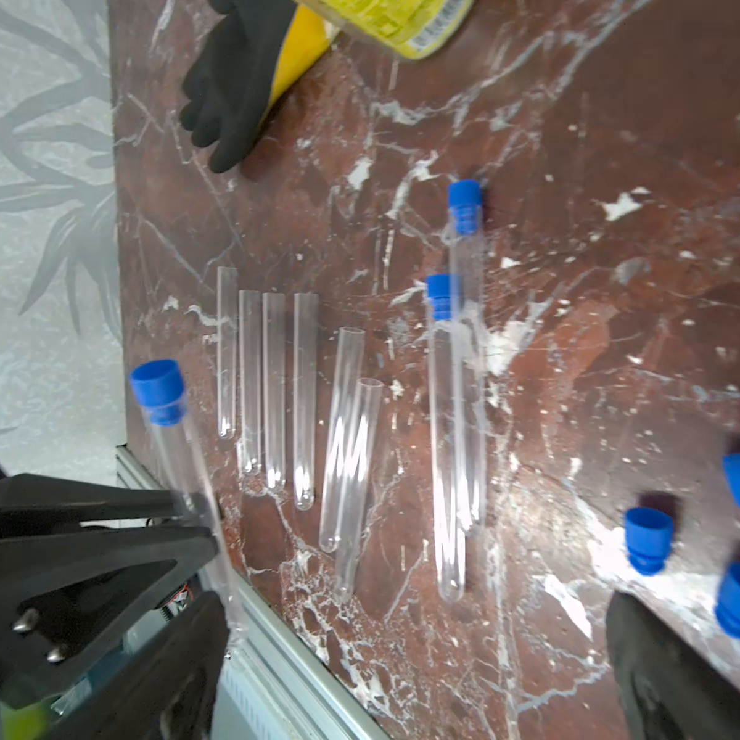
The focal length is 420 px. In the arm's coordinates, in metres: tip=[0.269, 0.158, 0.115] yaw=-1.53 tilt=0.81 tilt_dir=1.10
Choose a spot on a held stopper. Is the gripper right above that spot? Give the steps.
Held stopper: at (158, 390)
Spot straight below the gripper: (591, 482)
Error right in the image ≈ -0.101 m
Error up in the image ≈ 0.038 m
Image right, in the arm's axes = (cos(yaw), sin(yaw)) = (cos(-1.53), sin(-1.53)) = (0.041, -0.999)
Image up, in the arm's axes = (-sin(yaw), cos(yaw)) = (0.999, 0.041)
Move = error right × image right + error up × image up = -0.101 × (0.041, -0.999) + 0.038 × (0.999, 0.041) = (0.034, 0.102) m
Goal = tip + move = (0.269, 0.158) + (0.034, 0.102) = (0.303, 0.260) m
Length of the move = √(0.034² + 0.102²) = 0.108 m
Lined up (within 0.02 m)? 0.108 ≥ 0.02, so no
